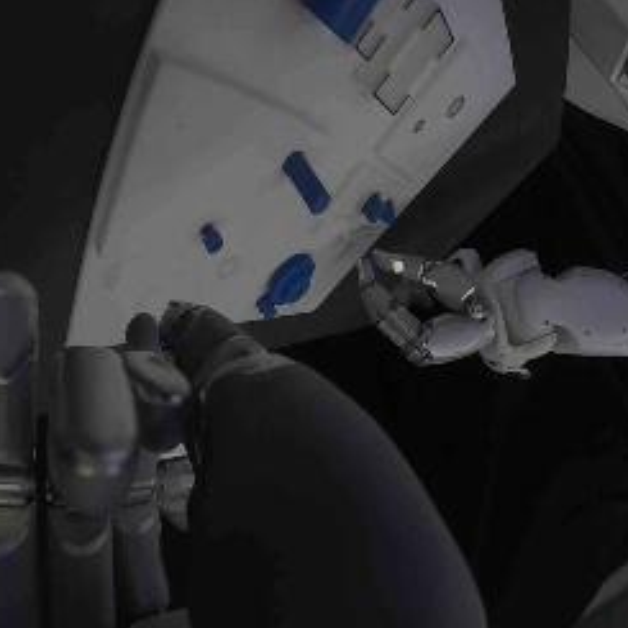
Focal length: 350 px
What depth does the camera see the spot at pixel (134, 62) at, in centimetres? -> 14.0 centimetres.
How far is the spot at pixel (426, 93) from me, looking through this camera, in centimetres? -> 29.1 centimetres.
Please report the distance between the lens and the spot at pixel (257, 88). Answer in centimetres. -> 19.4 centimetres.
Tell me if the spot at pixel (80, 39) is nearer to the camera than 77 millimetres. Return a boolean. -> False
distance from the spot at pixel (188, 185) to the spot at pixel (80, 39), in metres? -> 0.094 metres.
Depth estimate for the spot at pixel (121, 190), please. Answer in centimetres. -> 16.3 centimetres.
